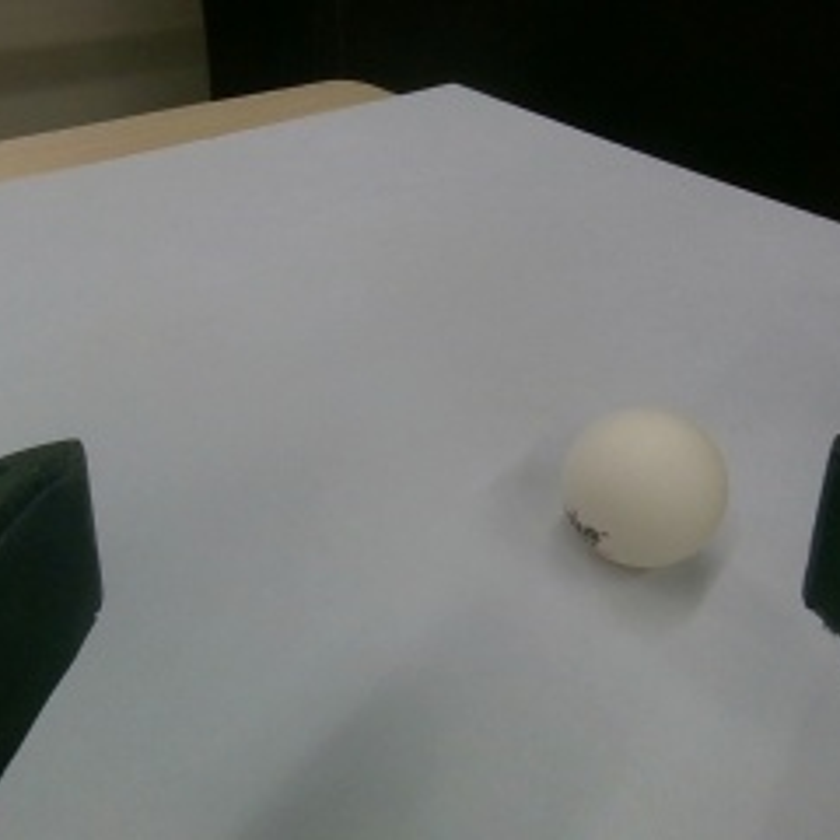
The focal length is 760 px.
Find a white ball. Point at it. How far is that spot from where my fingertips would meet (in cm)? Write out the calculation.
Where the fingertips would meet: pixel (439, 470), depth: about 11.4 cm
White ball: pixel (645, 463), depth: about 17.7 cm
Ahead = object depth - fingertip depth = 17.7 - 11.4 = 6.3 cm
Right of the fingertips: about 5.3 cm
Down from the fingertips: about 0.3 cm
Distance = sqrt(ahead^2 + right^2 + down^2) = sqrt(6.3^2 + 5.3^2 + 0.3^2) = 8.2 cm
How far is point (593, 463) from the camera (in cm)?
18.2
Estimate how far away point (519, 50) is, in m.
0.909
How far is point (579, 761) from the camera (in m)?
0.157
